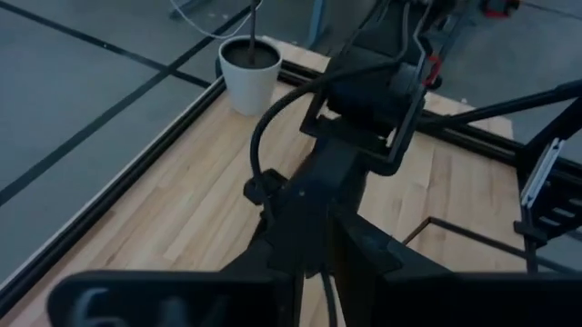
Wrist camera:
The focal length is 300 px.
From the lens, the white pot at (250,74) is about 0.6m away.
Point (32,59) sits 2.0m from the camera.
Of point (478,102) and point (419,109), the one in front from the camera's view is point (419,109).
In this image, the depth of point (559,259) is roughly 1.5m.
Of point (546,194) and point (31,83), nearest the camera position is point (546,194).
